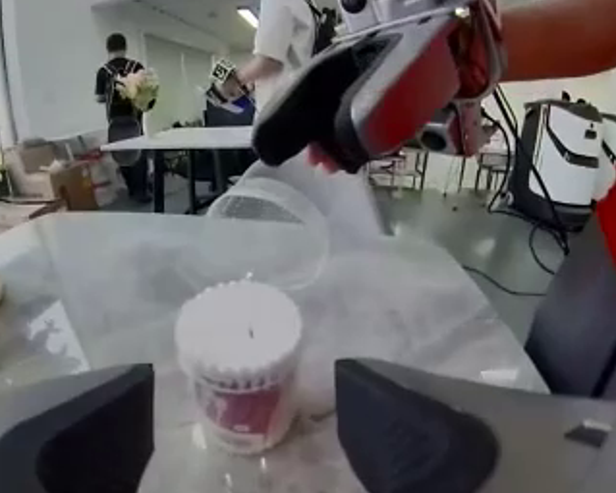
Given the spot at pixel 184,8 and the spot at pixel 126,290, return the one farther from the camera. The spot at pixel 184,8
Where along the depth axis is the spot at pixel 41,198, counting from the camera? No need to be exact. ~1.6 meters
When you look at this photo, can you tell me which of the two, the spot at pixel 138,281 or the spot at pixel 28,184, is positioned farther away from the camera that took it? The spot at pixel 28,184
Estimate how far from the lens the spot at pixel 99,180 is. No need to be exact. ~2.2 meters
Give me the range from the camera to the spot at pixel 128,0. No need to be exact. ~2.4 meters
